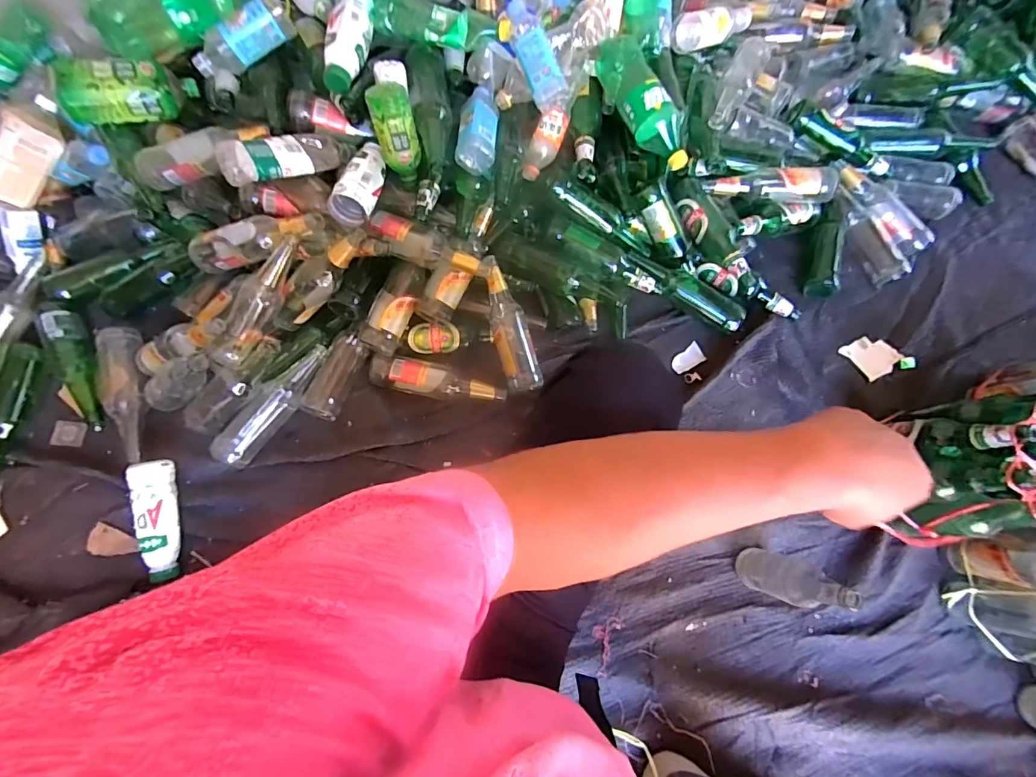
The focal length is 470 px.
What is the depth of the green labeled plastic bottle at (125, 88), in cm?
82.8
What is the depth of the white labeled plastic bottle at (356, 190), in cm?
77.8
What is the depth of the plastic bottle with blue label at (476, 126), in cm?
81.0
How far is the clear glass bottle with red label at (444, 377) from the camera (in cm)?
88.9
